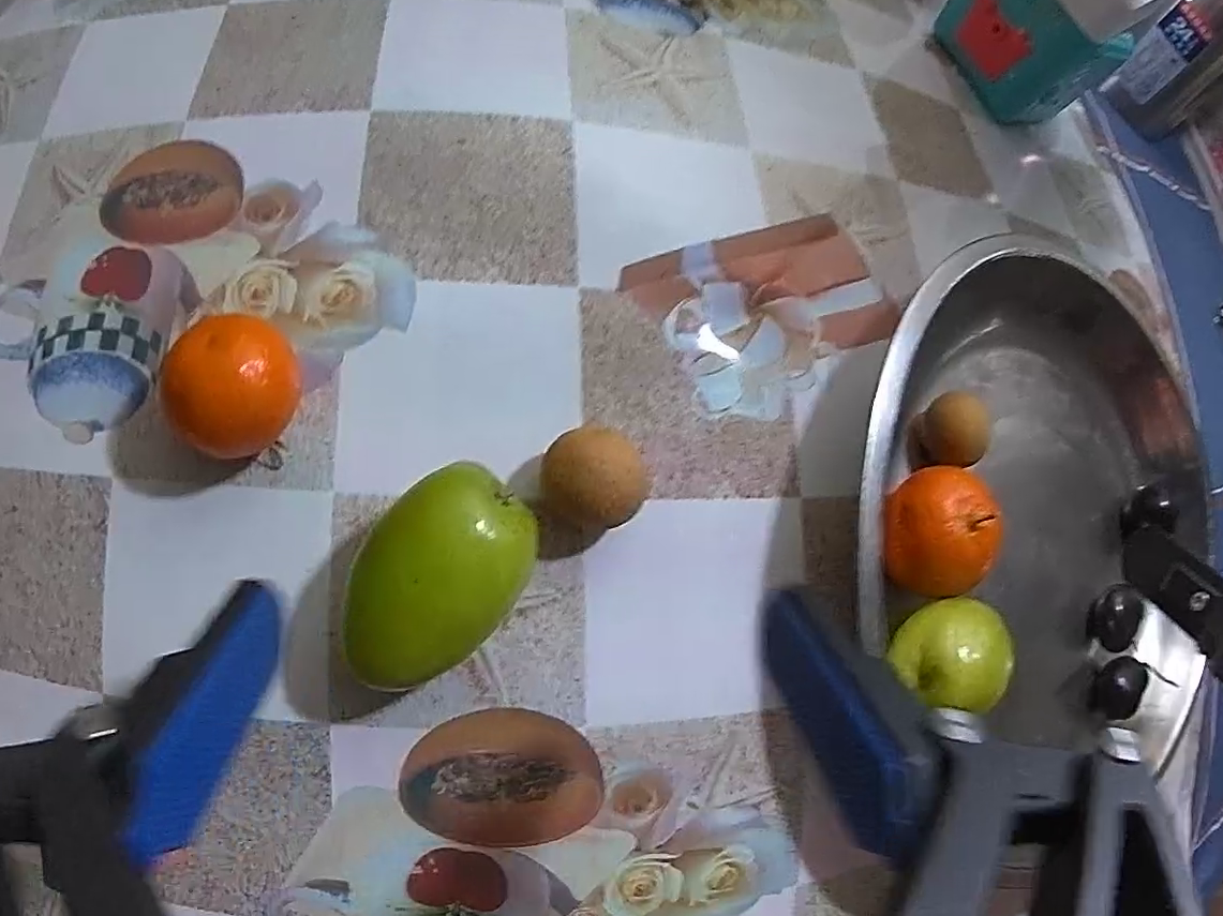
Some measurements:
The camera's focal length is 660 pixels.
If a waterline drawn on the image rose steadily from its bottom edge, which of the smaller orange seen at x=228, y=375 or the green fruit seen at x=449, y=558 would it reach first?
the green fruit

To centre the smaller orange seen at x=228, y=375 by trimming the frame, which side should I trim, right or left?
right

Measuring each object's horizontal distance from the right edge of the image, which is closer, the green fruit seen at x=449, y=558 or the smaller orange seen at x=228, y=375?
the green fruit

